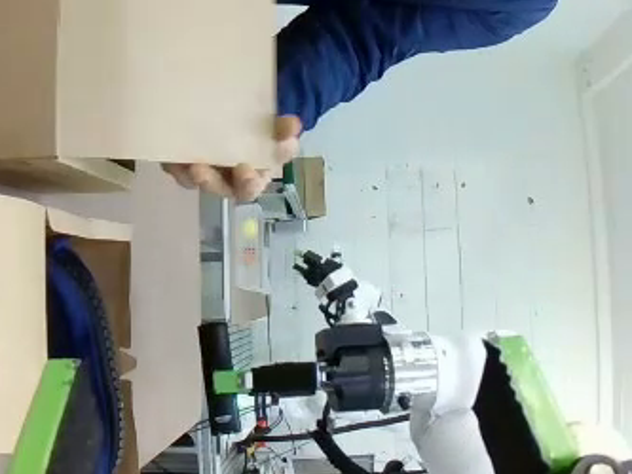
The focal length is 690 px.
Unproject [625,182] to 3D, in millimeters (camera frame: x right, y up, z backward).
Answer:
(1603, 256, -3313)

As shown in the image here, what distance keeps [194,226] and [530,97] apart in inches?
123.10

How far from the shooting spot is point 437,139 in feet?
12.639

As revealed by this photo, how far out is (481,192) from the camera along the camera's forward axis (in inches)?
149.63

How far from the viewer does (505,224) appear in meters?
3.763

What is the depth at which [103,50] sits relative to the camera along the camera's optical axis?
0.440m

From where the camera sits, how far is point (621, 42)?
10.765 ft

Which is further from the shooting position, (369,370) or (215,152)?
(369,370)

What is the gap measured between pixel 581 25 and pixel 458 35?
3.211 m

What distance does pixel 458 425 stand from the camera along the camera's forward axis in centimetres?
70.2

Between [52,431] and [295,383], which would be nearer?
[52,431]

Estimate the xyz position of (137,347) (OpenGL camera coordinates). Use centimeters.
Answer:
(-22.6, -14.4, -85.3)

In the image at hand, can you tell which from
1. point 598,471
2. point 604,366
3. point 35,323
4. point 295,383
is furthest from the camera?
point 604,366

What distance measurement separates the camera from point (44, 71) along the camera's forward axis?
408 millimetres

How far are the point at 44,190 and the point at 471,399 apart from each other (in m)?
0.476

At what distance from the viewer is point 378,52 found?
744mm

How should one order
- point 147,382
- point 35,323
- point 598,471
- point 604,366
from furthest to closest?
point 604,366 > point 147,382 > point 35,323 > point 598,471

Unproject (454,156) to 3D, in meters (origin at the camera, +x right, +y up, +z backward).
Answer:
(0.790, 0.448, -3.836)

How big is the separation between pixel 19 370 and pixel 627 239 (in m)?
3.420

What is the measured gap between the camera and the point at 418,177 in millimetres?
3835

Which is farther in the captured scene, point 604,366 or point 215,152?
point 604,366

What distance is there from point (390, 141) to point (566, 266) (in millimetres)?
1227

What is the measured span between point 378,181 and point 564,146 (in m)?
1.107
